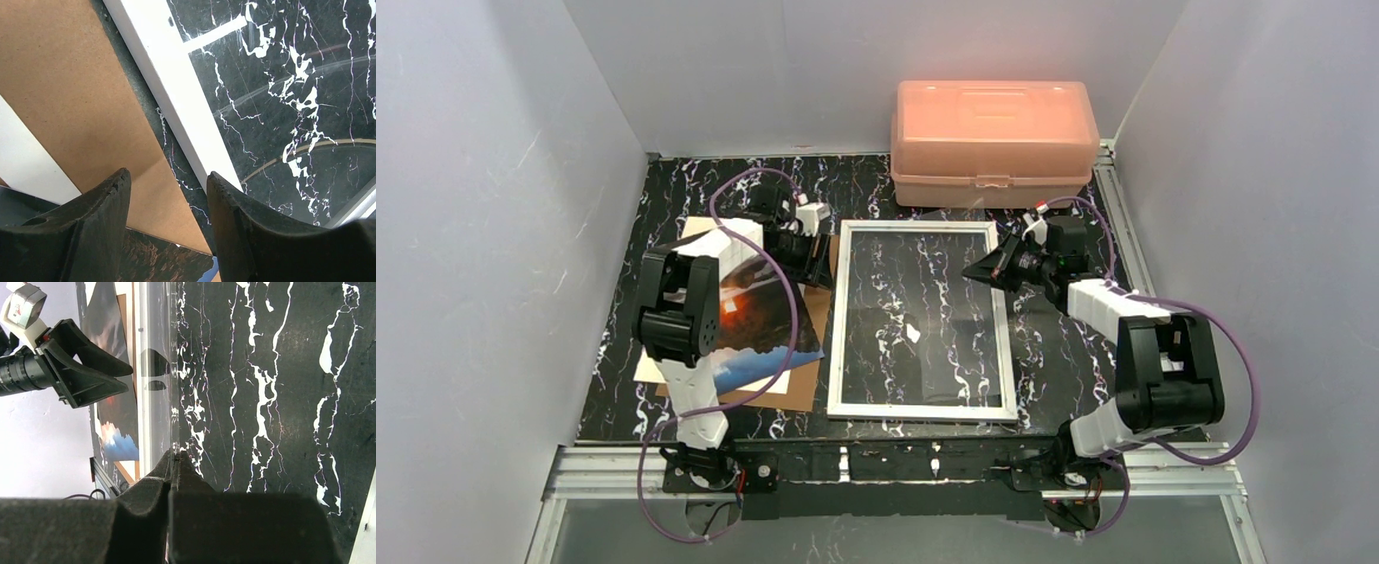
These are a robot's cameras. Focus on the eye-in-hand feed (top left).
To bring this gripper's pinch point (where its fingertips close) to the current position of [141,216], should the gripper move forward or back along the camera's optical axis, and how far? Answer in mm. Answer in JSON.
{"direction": "forward", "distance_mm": 30}

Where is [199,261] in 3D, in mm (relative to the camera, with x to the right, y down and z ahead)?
(10, 108, 226)

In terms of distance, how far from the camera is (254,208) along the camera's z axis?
0.090 m

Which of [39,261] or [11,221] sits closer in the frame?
[39,261]

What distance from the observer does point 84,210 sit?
0.273ft

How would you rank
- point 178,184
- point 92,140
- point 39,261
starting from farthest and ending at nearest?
point 178,184 > point 92,140 > point 39,261

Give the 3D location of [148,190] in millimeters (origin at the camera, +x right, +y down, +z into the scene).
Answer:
(-27, 34, 175)

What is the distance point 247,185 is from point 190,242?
7.1cm

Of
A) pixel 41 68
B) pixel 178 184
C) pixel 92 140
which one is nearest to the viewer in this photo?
pixel 41 68

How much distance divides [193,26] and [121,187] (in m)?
0.104

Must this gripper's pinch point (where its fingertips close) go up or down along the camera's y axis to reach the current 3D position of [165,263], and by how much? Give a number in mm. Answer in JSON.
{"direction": "down", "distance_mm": 82}

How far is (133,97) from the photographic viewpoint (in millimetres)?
147

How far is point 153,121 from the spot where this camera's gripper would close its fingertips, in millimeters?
35

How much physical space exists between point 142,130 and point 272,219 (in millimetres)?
100

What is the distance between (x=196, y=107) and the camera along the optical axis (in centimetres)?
14.4

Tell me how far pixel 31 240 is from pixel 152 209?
0.144 metres

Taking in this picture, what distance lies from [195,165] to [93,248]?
4.27 inches

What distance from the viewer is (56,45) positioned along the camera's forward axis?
0.384 feet

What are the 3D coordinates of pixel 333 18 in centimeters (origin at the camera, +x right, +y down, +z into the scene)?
(12.0, -10.1, 21.7)

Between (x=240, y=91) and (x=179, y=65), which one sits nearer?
(x=179, y=65)

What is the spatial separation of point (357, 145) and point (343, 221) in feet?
0.324

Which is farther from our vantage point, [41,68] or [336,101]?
[336,101]

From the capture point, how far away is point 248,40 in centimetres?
17.9

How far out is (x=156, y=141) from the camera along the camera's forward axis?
165mm

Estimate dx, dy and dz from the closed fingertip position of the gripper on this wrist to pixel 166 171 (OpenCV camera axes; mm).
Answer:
(-3, 2, 29)

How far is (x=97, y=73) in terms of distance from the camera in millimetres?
131

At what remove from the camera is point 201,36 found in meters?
0.159
